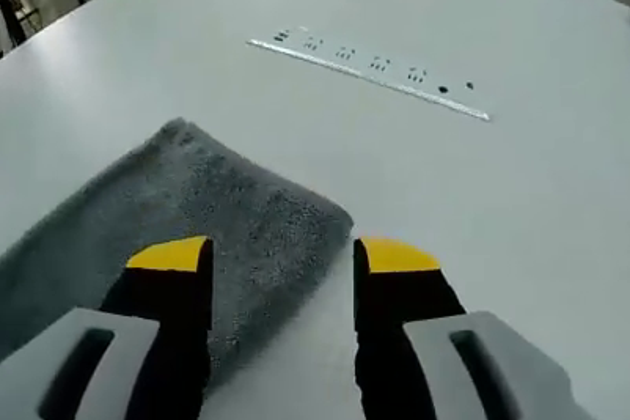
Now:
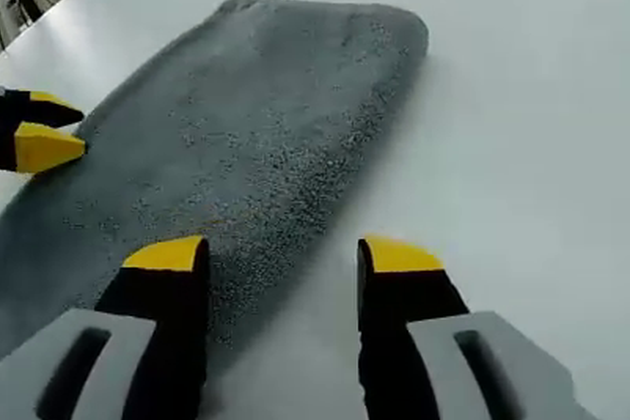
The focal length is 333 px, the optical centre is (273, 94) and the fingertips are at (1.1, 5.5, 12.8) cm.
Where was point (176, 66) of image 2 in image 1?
[110, 198]
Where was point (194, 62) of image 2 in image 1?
[127, 199]
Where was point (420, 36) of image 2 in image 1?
[342, 229]
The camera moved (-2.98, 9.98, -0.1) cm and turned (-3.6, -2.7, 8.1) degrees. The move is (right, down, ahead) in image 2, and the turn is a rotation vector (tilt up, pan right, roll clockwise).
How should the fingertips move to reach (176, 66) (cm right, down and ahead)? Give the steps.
Same point in image 1: (110, 198)
Lens distortion: too large to triangulate
Depth by eye ≈ 21.5 cm
Right of the camera ≈ -6.5 cm
Down from the camera ≈ -1.8 cm
From the fingertips = (right, down, depth) - fingertips = (-6.5, -1.8, 21.5) - (1.1, 5.5, 12.8) = (-7.6, -7.3, 8.7) cm
Between the fingers? no
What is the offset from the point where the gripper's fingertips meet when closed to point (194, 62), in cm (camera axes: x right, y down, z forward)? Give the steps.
Same point in image 1: (127, 199)
Lens distortion: too large to triangulate
Depth by eye ≈ 21.5 cm
Right of the camera ≈ -5.3 cm
Down from the camera ≈ -2.1 cm
From the fingertips = (right, down, depth) - fingertips = (-5.3, -2.1, 21.5) - (1.1, 5.5, 12.8) = (-6.4, -7.6, 8.7) cm
Between the fingers? no
